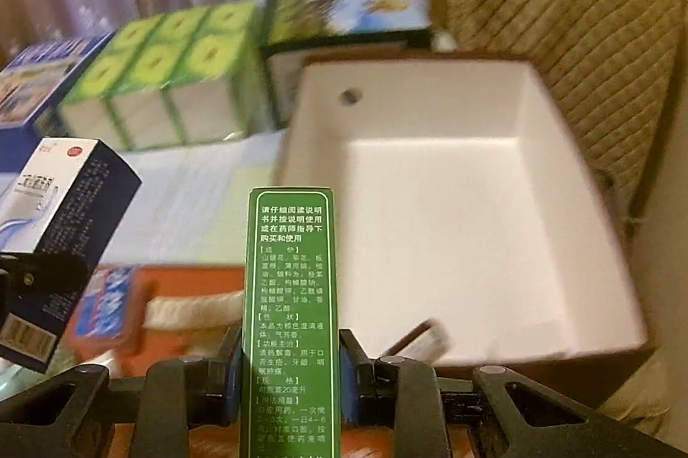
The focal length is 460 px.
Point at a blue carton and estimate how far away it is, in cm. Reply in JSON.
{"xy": [14, 107], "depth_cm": 57.7}
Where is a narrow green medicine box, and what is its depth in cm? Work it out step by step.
Position in the image: (293, 297)
Opposite edges: (241, 327), (338, 327)
Size in the image = 338 − 241 = 97 px
Physical size ≈ 2.7 cm
Distance = focal length × physical size ÷ size in the image = 460 × 2.7 ÷ 97 = 12.8 cm
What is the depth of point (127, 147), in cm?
59.2
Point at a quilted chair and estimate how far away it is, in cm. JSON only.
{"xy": [567, 15], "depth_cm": 54.9}
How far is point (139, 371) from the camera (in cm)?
37.4
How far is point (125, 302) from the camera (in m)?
0.391
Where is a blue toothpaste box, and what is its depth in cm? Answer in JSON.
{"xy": [106, 303], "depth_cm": 39.2}
